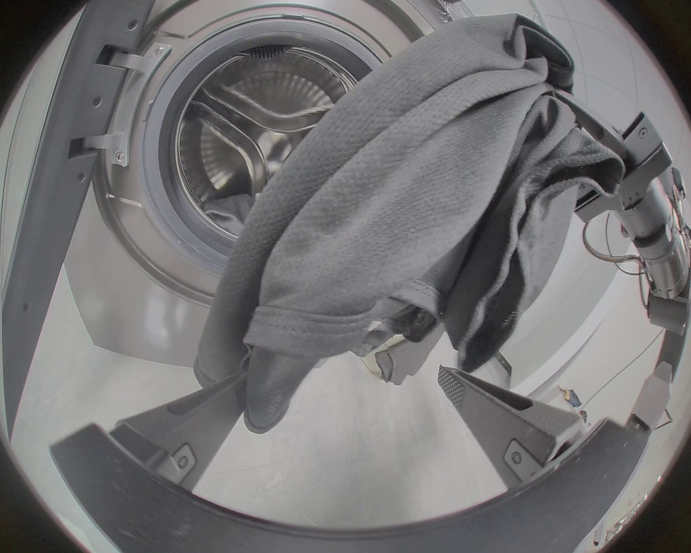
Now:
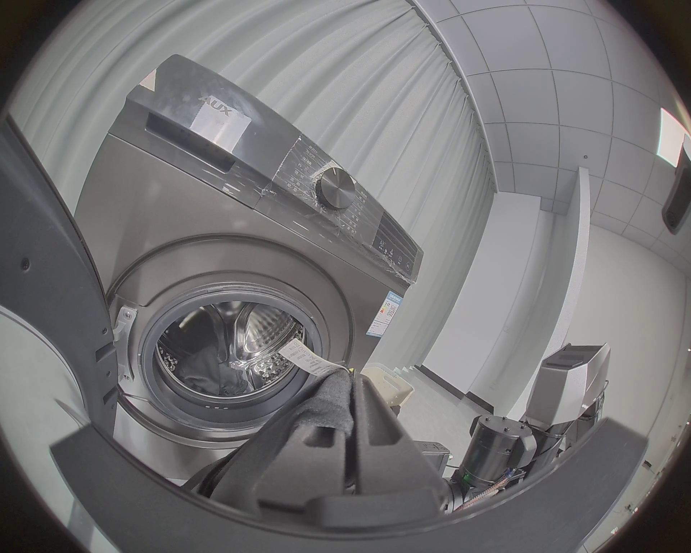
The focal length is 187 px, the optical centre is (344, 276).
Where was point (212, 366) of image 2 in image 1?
[243, 208]
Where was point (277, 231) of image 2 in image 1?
out of view
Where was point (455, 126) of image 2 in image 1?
out of view
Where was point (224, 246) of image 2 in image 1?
out of view
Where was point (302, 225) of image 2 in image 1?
out of view
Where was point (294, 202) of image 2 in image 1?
out of view
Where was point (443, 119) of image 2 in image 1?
out of view
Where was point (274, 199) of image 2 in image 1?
out of view
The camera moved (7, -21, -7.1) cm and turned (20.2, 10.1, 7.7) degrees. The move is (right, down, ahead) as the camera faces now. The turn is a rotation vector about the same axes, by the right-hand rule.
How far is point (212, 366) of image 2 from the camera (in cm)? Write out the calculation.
In image 1: (243, 208)
Lens distortion: too large to triangulate
Depth by eye ≈ 38.3 cm
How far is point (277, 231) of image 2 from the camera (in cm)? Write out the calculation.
In image 1: out of view, so can't triangulate
Depth by eye ≈ 22.8 cm
